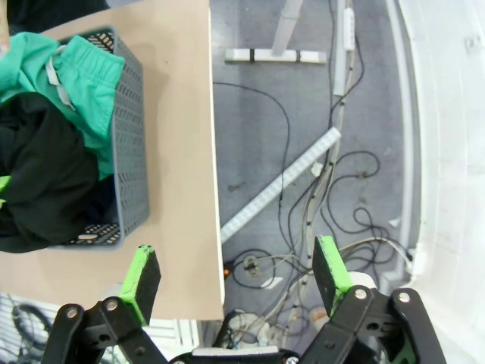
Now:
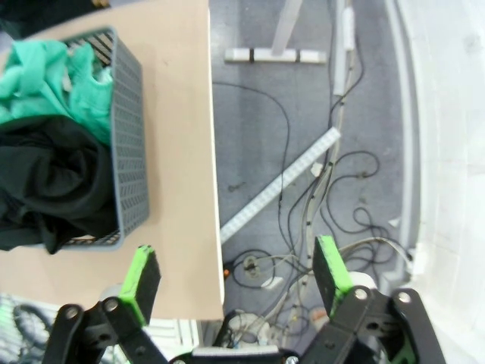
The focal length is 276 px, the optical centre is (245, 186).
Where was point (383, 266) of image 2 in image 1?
[383, 266]
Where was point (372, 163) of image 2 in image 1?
[372, 163]
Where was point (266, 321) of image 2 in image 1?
[266, 321]
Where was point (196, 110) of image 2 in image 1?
[197, 110]
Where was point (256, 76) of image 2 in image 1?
[256, 76]
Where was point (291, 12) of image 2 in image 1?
[291, 12]
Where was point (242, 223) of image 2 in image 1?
[242, 223]
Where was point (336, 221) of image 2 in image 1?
[336, 221]
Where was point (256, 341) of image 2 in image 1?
[256, 341]
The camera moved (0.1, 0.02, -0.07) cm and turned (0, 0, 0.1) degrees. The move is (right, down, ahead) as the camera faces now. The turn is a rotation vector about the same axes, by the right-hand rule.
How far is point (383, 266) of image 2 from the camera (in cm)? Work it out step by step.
Match in image 1: (383, 266)
Lens distortion: too large to triangulate
Depth by eye ≈ 116.1 cm
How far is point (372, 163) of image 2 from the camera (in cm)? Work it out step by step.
Match in image 1: (372, 163)
Lens distortion: too large to triangulate
Depth by eye ≈ 113.6 cm
